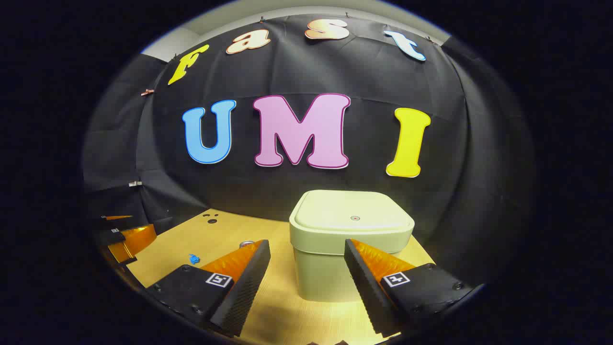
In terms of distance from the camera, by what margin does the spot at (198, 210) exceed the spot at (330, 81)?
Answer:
33.3 centimetres.
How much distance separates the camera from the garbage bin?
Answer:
17.9 centimetres.
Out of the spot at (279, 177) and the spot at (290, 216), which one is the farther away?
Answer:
The spot at (279, 177).
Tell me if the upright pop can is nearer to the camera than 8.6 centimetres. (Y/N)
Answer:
Not found.
